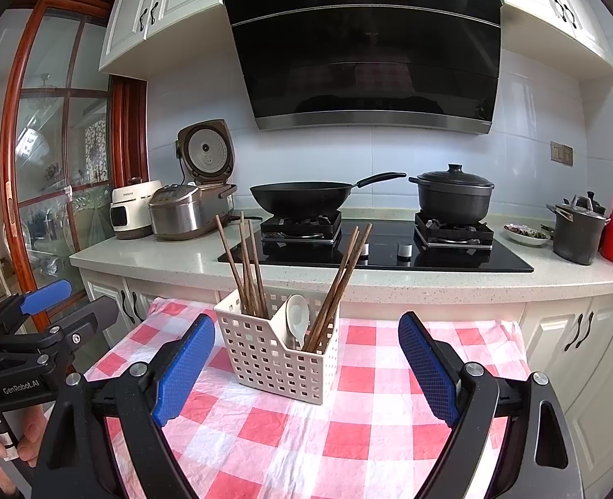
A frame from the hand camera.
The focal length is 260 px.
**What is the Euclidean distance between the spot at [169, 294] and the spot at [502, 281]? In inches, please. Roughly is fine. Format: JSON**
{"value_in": 32}

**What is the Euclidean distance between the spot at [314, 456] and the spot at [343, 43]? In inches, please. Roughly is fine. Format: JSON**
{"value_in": 39}

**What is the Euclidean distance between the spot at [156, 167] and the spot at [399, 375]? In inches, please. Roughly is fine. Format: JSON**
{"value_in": 56}

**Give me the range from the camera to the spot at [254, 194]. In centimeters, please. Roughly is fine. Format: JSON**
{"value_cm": 72}

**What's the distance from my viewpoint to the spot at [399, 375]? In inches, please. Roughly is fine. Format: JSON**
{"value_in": 14}

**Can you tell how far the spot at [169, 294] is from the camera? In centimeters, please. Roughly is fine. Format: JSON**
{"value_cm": 63}

